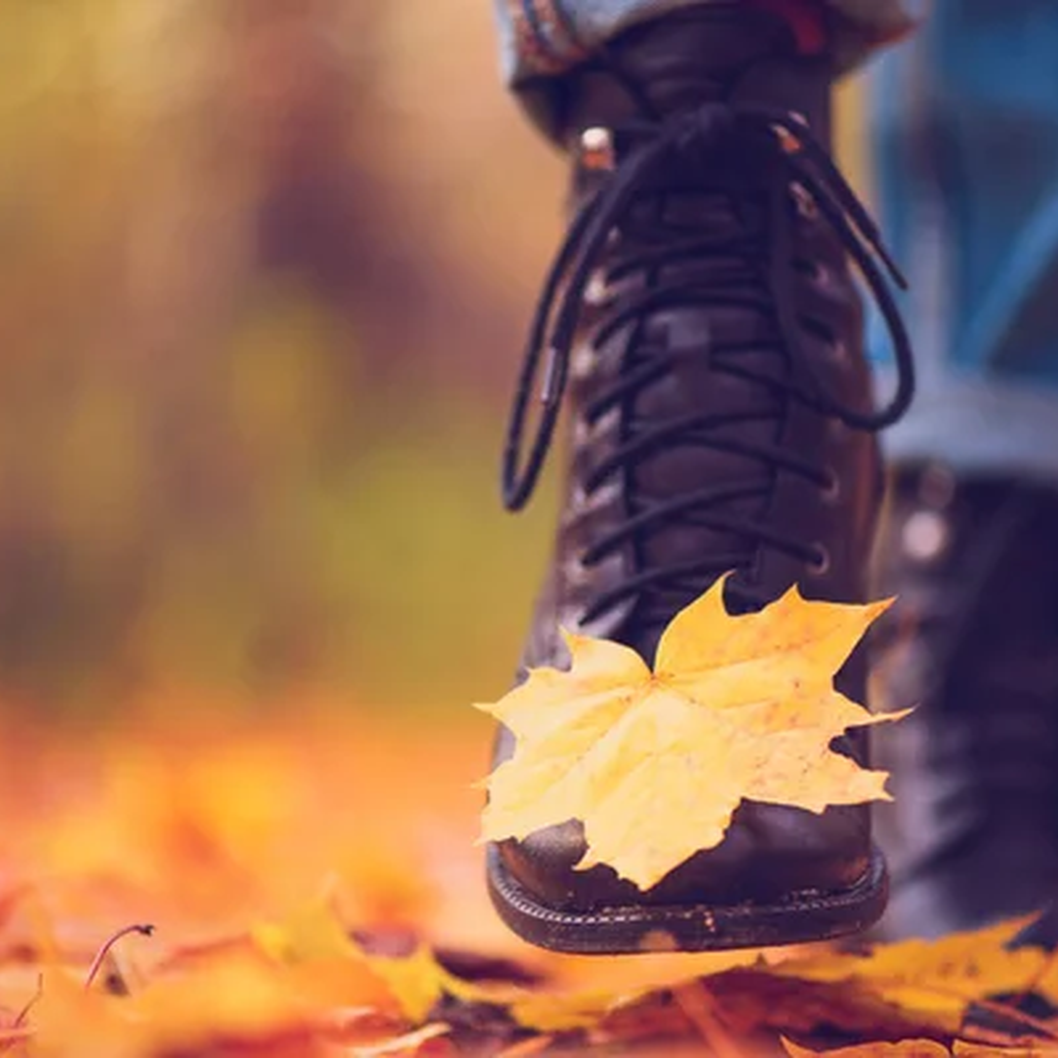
Measured along its longest side, the yellow maple leaf located at 683,733 is about 117mm.
Measured end to end, the boot toe cap located at 715,871 is approximately 94mm.
From the second black boot located at 995,718 to the yellow maple leaf located at 683,733 it is 220mm.
A straight line from the boot toe cap located at 715,871 to the boot sole located at 689,919 would be 14mm long.
